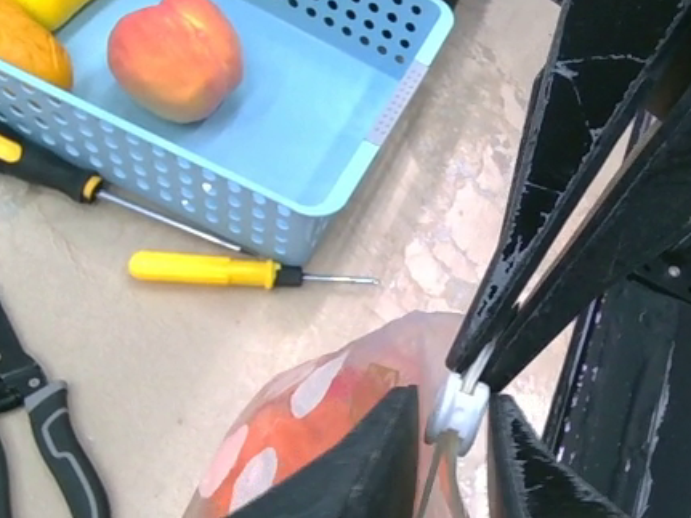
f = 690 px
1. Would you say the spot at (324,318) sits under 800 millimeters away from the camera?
Yes.
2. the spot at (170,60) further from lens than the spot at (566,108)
Yes.
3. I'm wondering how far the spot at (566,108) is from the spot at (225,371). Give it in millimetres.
About 343 millimeters.
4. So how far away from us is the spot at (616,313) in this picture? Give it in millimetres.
About 481 millimeters.
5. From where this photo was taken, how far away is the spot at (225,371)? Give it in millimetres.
About 425 millimeters.
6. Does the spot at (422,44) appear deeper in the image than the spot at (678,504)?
Yes.
